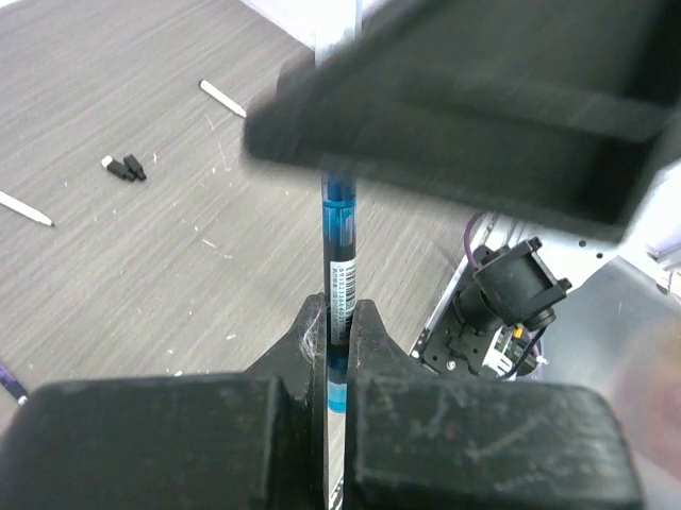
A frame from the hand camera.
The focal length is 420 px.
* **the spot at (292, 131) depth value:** 3.3 in
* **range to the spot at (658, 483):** 19.7 in
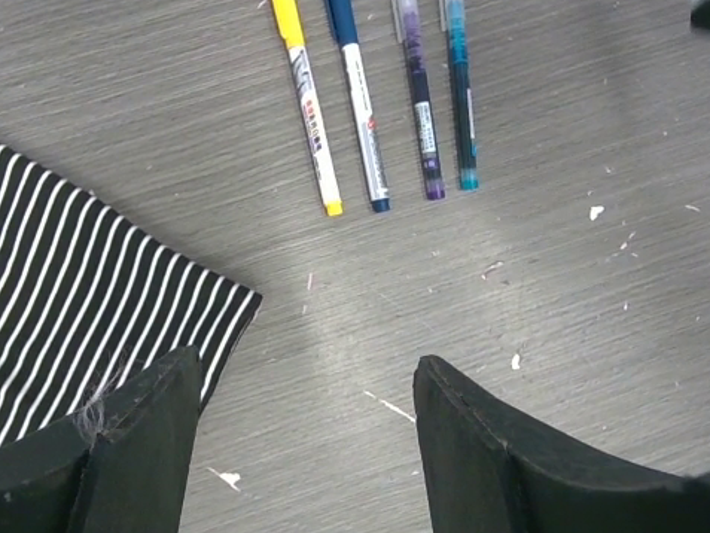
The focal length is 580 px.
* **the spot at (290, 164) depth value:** 13.7 in
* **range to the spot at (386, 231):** 14.1 in
